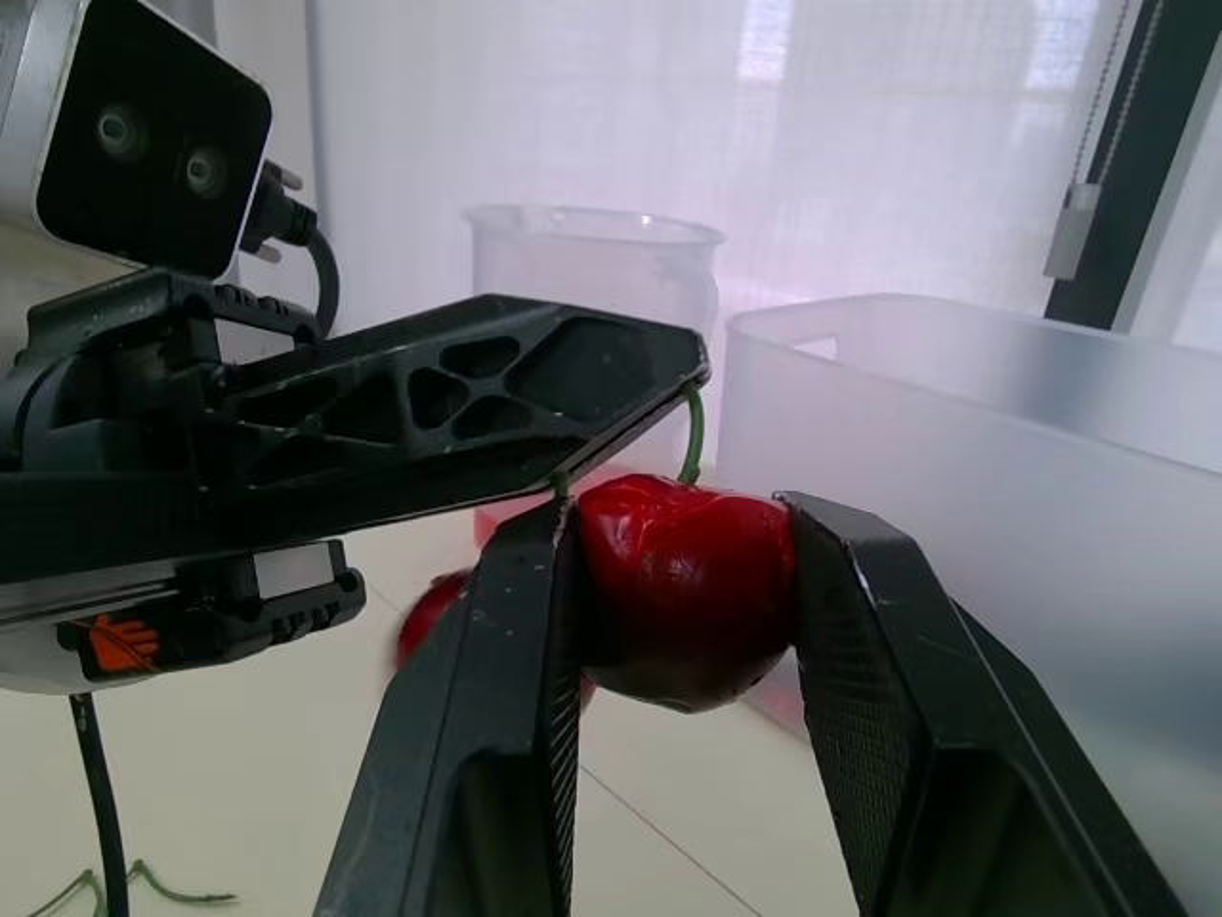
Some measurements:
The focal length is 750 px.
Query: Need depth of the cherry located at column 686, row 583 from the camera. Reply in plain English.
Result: Seen from the camera, the cherry located at column 686, row 583 lies at a depth of 82 mm.
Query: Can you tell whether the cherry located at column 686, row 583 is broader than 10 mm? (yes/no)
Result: Yes.
